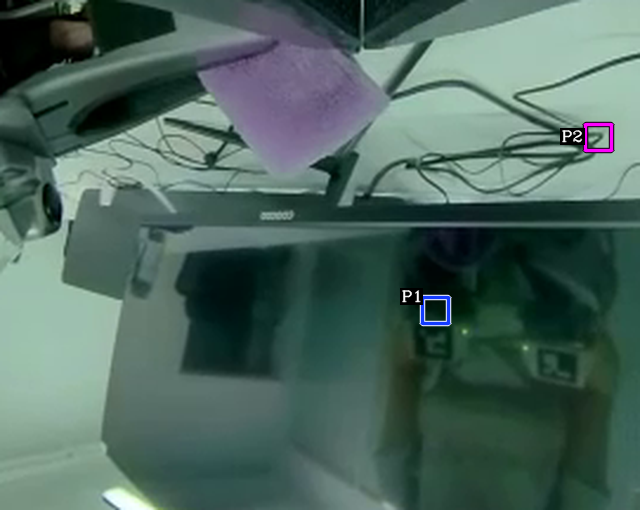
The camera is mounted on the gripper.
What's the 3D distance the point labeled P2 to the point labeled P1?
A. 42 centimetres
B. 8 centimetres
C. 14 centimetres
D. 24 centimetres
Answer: D
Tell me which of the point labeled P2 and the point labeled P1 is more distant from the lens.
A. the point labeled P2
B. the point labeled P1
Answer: A
